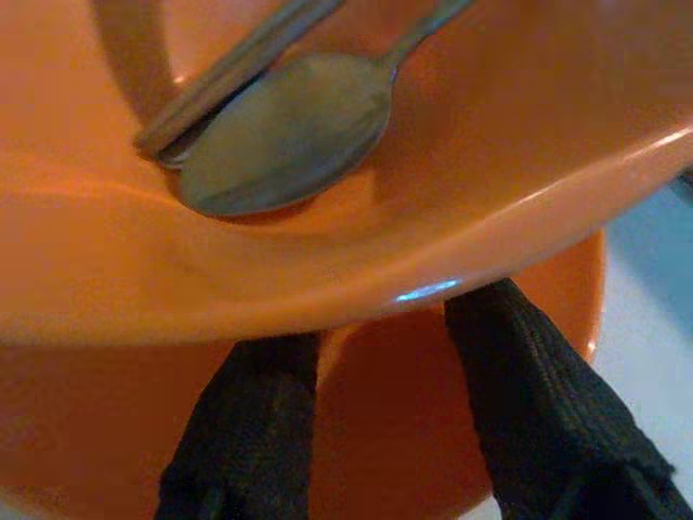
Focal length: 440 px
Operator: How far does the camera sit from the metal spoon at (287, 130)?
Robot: 112 millimetres
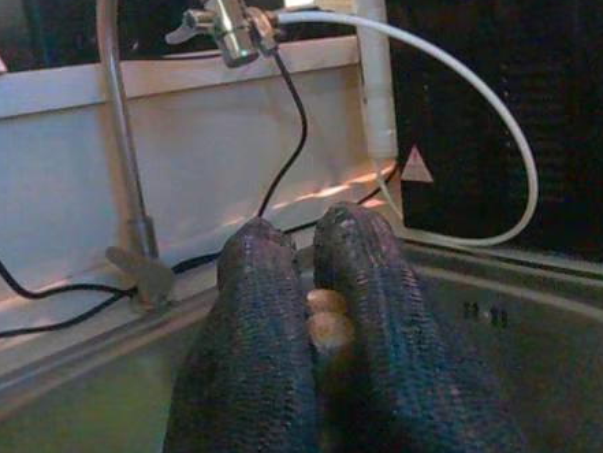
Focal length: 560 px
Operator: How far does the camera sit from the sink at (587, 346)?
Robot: 465 millimetres
